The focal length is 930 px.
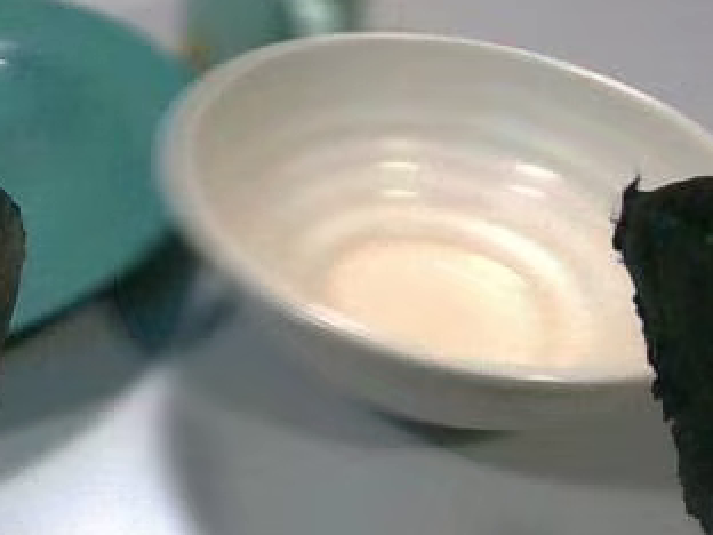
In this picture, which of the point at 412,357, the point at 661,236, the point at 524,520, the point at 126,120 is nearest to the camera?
the point at 661,236

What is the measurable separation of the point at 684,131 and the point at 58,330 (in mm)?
178

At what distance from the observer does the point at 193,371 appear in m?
0.244

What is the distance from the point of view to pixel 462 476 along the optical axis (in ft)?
0.759

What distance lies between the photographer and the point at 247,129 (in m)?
0.254

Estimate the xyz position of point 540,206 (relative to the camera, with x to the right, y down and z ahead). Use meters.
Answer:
(0.054, -0.018, 0.278)

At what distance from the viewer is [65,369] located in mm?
236

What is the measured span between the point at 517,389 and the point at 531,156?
0.373 feet

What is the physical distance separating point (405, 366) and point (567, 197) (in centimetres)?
11.2

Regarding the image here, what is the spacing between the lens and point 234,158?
0.814 ft

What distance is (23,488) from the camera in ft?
0.692

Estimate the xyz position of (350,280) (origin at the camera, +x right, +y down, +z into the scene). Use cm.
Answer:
(-0.2, 0.3, 25.8)

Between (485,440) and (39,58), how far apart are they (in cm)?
20.5

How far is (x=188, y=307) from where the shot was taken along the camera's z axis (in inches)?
10.20

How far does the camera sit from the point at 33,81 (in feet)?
1.037

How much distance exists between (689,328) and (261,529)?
144mm

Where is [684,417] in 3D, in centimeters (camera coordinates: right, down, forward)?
(3.1, 1.4, 9.3)

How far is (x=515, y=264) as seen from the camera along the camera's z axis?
0.271 metres

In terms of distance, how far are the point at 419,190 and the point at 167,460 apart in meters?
0.110

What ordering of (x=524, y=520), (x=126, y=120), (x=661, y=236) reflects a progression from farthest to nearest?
(x=126, y=120) > (x=524, y=520) > (x=661, y=236)

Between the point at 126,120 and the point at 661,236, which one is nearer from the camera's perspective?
the point at 661,236

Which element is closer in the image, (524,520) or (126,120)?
(524,520)

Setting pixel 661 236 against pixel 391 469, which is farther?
pixel 391 469
